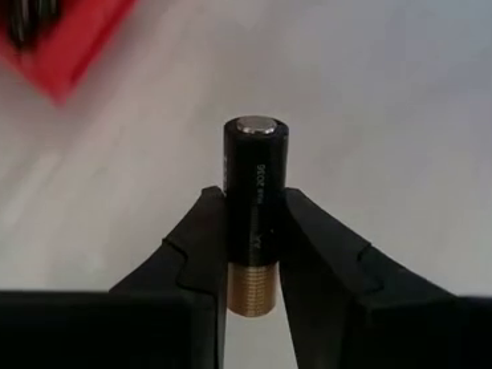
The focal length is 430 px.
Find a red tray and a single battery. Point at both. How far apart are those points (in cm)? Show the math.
Red tray: pixel (88, 24), depth: about 19.3 cm
Single battery: pixel (253, 210), depth: about 9.4 cm
Offset across the image: about 9.0 cm
Depth offset = 19.3 - 9.4 = 9.9 cm
Distance = sqrt(offset across the image^2 + depth offset^2) = sqrt(9.0^2 + 9.9^2) = 13.4 cm
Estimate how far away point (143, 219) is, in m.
0.225
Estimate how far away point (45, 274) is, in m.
0.212
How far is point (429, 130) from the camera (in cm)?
26.3
